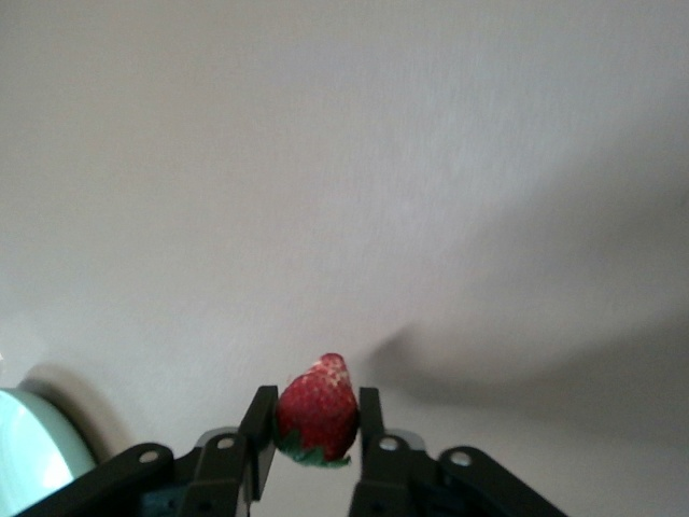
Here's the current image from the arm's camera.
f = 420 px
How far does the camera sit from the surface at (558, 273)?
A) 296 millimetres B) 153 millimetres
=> B
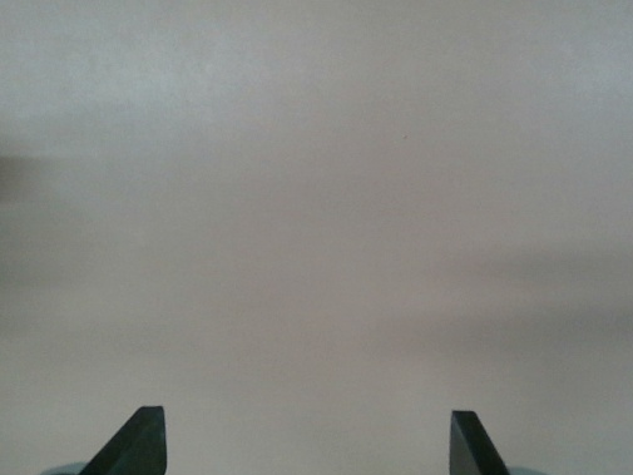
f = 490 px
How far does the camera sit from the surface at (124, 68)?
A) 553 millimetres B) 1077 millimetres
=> A
